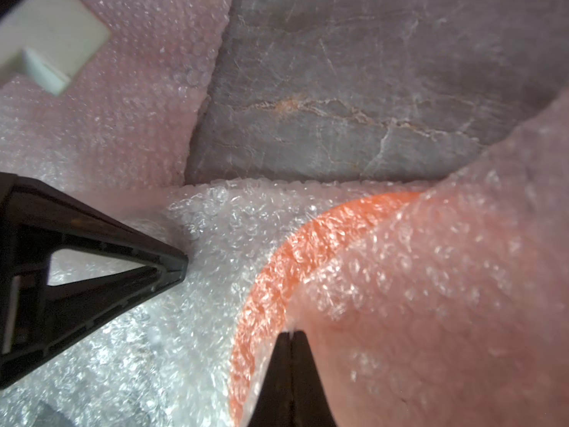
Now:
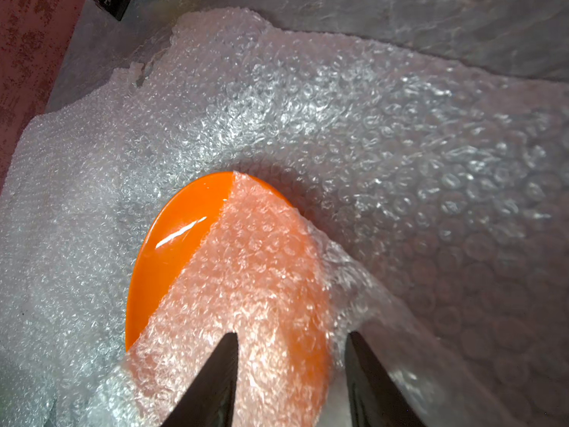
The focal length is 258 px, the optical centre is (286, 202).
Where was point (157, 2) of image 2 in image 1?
out of view
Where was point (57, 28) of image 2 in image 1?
out of view
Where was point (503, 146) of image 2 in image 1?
out of view
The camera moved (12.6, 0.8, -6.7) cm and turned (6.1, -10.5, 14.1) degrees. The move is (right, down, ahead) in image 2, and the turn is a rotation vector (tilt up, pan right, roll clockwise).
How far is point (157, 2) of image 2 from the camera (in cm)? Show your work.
In image 1: out of view, so can't triangulate
Depth ~ 30.0 cm
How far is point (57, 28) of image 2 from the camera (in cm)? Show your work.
In image 1: out of view, so can't triangulate
Depth ~ 49.3 cm
